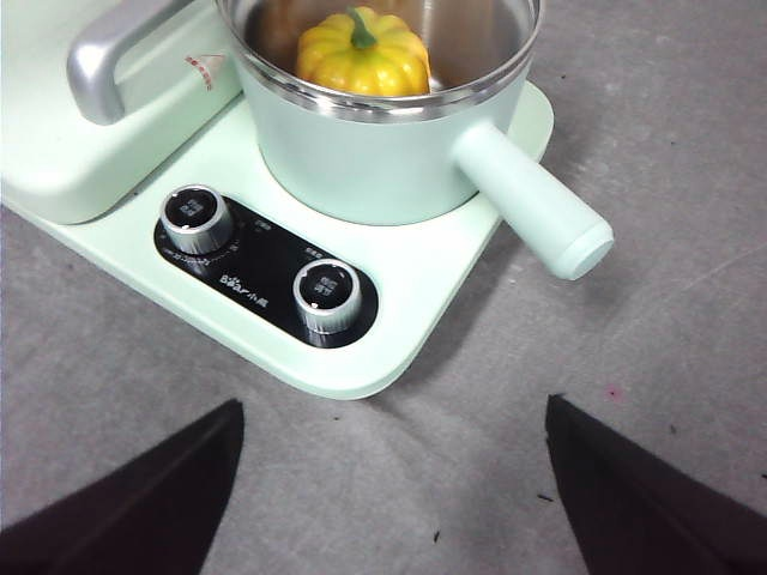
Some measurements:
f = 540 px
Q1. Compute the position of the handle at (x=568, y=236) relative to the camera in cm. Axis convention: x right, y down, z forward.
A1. (7.5, -2.1, 23.0)

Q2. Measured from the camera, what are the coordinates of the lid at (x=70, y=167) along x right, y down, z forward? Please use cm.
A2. (-16.7, -6.2, 28.2)

